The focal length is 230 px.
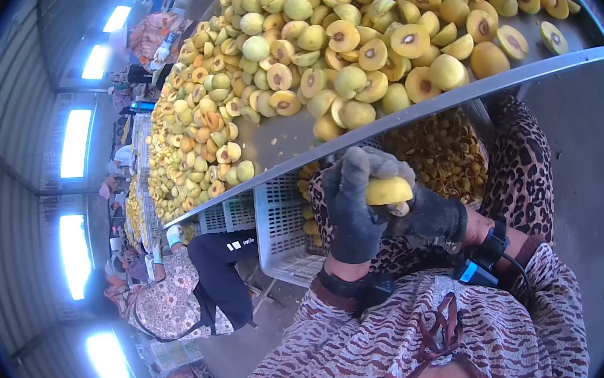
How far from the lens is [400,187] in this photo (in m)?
0.22

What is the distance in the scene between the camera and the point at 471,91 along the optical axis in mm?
226

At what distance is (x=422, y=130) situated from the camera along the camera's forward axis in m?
0.63

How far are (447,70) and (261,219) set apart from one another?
751 millimetres

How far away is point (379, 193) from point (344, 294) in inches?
6.00

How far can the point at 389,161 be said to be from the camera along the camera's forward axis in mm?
215

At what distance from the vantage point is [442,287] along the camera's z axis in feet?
0.75

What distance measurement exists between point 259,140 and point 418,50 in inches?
18.38

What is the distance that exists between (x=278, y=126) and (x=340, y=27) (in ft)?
0.98

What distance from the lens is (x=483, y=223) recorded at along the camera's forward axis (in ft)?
0.73

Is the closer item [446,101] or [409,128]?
[446,101]

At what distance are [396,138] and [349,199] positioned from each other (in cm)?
57.1

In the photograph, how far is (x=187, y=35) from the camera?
118.6 centimetres

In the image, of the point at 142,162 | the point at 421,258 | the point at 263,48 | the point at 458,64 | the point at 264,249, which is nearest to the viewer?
the point at 458,64

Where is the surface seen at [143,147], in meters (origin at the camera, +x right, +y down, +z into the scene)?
(-1.269, -0.332, 1.451)

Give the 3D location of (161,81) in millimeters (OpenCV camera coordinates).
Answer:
(-1184, -901, 1459)

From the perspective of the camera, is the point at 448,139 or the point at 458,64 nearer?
the point at 458,64

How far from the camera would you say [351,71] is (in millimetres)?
341

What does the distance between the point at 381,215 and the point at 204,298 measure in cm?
84.9

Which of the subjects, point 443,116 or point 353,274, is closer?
point 353,274

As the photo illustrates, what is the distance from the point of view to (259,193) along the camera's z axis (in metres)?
0.83

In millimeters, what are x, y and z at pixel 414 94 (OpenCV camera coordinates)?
(183, -155, 311)

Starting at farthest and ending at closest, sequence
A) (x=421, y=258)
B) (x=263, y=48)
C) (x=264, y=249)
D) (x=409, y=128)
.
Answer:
(x=264, y=249) → (x=409, y=128) → (x=263, y=48) → (x=421, y=258)
